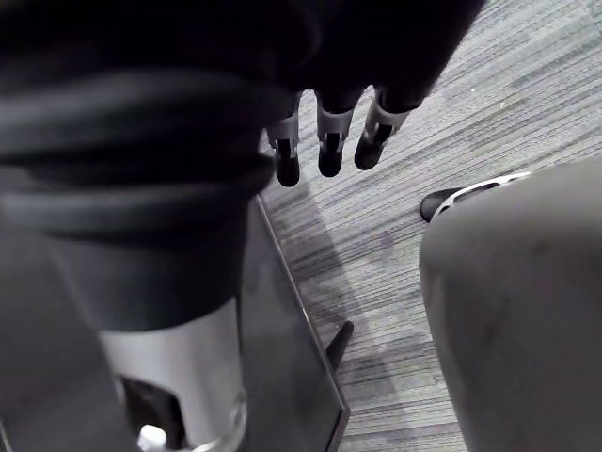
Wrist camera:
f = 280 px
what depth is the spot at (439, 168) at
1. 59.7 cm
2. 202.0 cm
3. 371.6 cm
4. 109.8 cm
1. 59.7 cm
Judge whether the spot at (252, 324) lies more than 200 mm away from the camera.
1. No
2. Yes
2. Yes
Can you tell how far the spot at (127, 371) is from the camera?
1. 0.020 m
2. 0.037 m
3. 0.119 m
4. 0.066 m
4. 0.066 m
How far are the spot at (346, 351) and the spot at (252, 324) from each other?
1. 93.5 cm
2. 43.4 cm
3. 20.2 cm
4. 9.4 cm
2. 43.4 cm
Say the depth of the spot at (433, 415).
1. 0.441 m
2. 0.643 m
2. 0.643 m
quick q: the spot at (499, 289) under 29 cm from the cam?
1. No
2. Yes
2. Yes
